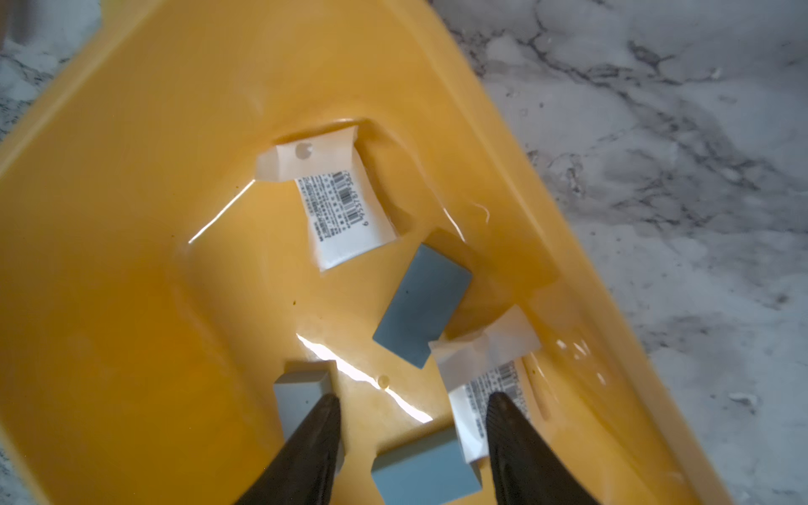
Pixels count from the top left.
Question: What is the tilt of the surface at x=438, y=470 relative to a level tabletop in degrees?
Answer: 2°

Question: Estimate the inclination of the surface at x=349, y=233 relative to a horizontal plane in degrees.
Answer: 2°

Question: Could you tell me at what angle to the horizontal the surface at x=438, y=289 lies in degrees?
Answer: 2°

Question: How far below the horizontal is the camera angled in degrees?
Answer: 79°

